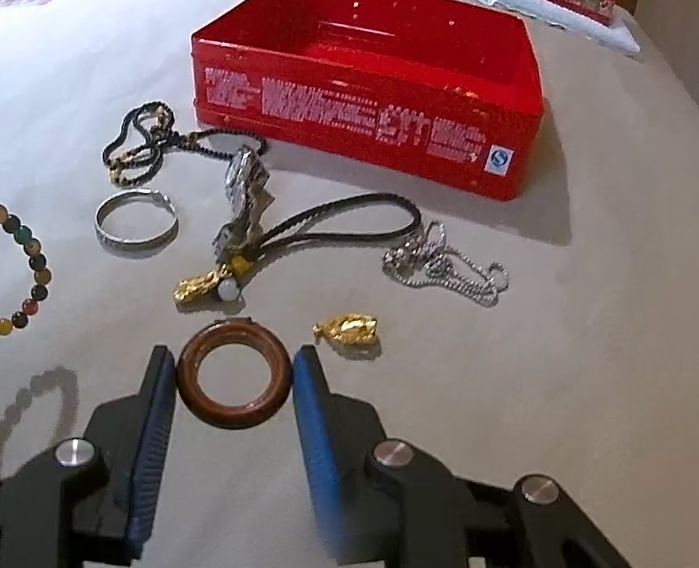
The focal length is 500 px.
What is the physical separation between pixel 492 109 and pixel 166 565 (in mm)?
291

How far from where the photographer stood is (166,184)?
0.293 metres

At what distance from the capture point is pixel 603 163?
0.390 metres

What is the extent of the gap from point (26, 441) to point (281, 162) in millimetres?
233

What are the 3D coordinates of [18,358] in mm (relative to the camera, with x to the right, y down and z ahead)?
(-154, 39, 194)

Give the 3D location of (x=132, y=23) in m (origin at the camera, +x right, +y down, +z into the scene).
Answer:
(-0.242, -0.305, 0.477)

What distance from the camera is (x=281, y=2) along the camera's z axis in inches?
17.00

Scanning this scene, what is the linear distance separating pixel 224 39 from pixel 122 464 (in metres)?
0.360

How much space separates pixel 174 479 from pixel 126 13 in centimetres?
56.4

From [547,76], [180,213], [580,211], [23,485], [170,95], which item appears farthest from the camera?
[547,76]

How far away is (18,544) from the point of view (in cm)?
5.0

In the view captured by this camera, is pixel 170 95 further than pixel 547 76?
No

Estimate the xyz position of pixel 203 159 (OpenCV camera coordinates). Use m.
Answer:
(-0.097, -0.084, 0.315)

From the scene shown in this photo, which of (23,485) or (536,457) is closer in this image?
(23,485)

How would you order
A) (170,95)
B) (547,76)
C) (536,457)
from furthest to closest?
(547,76) > (170,95) > (536,457)

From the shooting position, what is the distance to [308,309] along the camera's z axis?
0.244 metres

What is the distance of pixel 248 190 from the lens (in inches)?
10.90

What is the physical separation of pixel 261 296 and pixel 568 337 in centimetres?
17.0

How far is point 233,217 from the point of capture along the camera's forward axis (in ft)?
0.916

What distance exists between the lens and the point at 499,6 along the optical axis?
2.261 ft

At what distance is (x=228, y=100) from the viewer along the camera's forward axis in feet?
1.070

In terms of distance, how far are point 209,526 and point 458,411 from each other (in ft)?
0.385

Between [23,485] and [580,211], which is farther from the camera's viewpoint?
[580,211]
